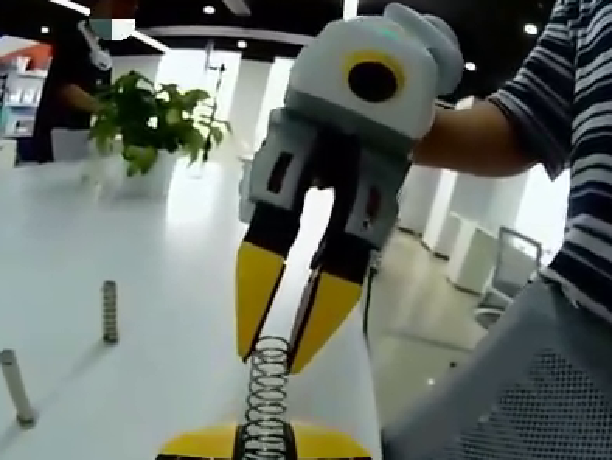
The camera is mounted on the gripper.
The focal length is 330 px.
| the surface at (418, 336) compared to the surface at (25, 128), nearer | The surface at (418, 336). |
| foreground pick, the surface at (274, 229) vs the surface at (295, 109) | The surface at (274, 229). |
| closest to lens, the surface at (443, 215) or the surface at (14, 176) | The surface at (14, 176). |
| lens-to-surface at (249, 104) distance | 4.72 meters. |
